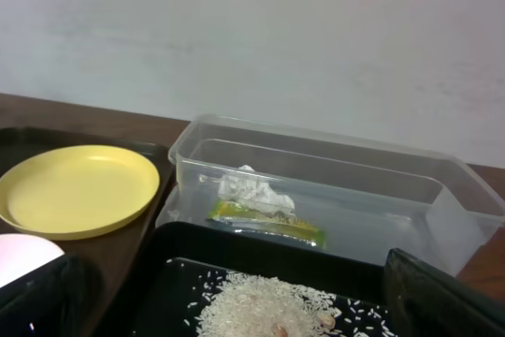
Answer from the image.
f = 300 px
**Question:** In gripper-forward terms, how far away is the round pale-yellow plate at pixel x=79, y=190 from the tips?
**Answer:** 0.261 m

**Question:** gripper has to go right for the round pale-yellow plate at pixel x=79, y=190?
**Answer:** No

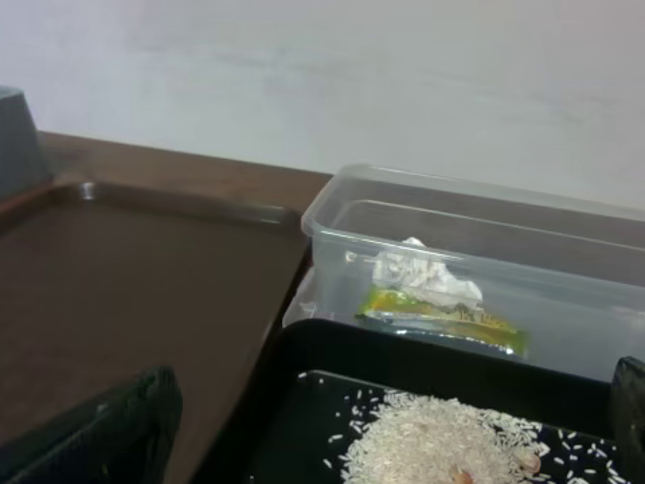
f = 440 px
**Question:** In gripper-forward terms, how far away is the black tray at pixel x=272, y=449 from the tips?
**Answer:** 0.110 m

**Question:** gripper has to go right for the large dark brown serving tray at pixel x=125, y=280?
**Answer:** No

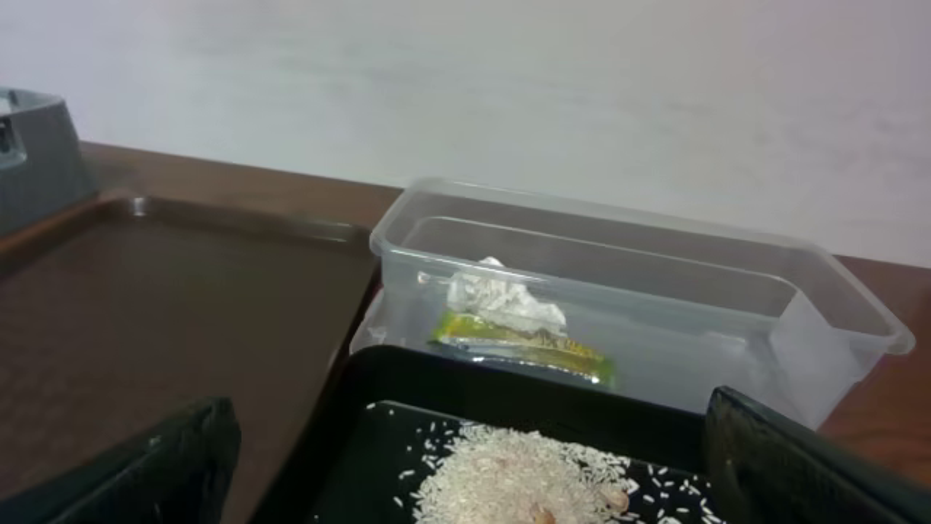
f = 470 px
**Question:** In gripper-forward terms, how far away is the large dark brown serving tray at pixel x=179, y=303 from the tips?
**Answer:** 0.256 m

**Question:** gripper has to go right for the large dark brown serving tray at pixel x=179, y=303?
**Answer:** No

